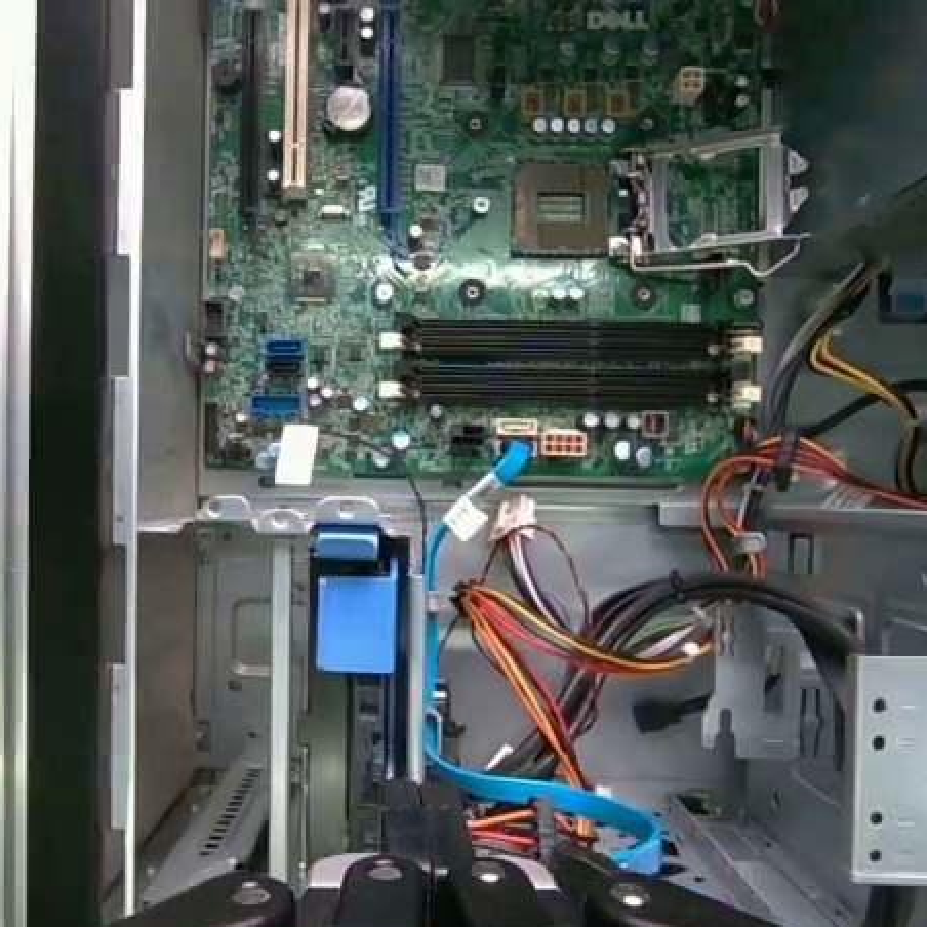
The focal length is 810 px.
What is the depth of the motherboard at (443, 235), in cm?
34.5
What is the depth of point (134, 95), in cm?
21.3
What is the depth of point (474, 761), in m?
0.376
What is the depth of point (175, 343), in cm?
33.2
